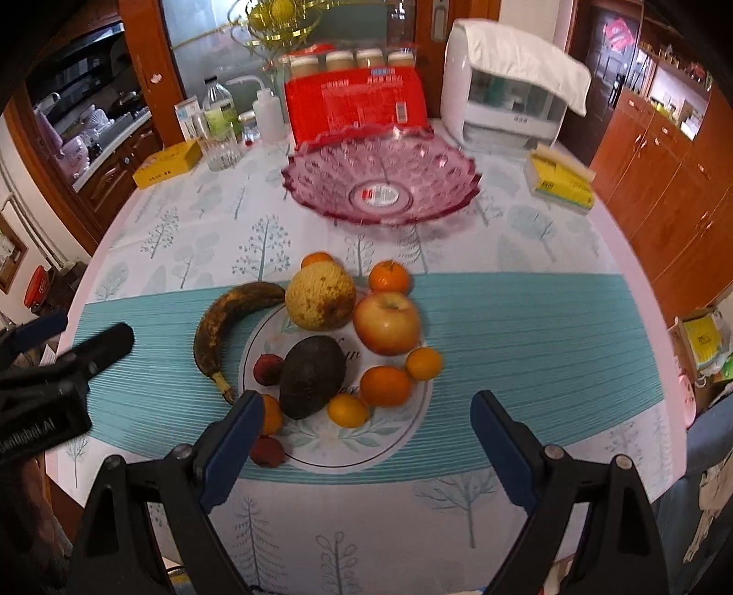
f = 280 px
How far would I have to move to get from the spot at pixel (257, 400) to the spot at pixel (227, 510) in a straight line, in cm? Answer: Looks like 21.4 centimeters.
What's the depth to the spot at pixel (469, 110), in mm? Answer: Approximately 400 millimeters.
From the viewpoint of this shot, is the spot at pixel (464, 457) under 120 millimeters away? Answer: Nope
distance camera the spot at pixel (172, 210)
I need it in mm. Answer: Its depth is about 426 millimeters.
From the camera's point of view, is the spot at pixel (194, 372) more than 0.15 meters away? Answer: Yep
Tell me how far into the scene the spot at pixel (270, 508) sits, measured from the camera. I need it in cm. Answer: 21.1 centimeters, roughly.
